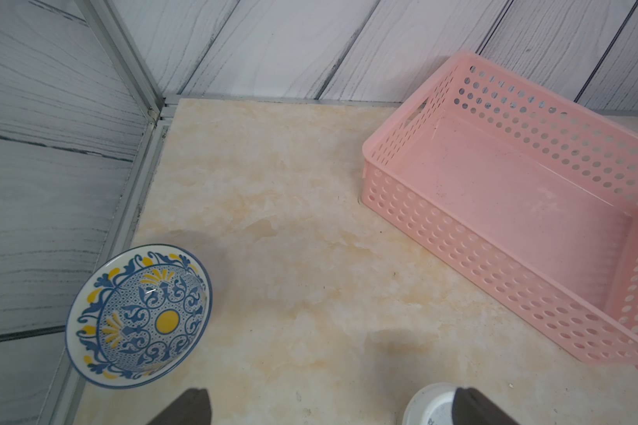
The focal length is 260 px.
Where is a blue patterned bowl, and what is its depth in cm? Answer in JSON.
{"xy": [139, 316], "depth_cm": 26.8}
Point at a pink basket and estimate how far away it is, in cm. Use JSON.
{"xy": [544, 198], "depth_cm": 36.2}
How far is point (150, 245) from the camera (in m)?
0.258
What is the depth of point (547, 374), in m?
0.269
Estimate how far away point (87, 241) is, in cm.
33.0
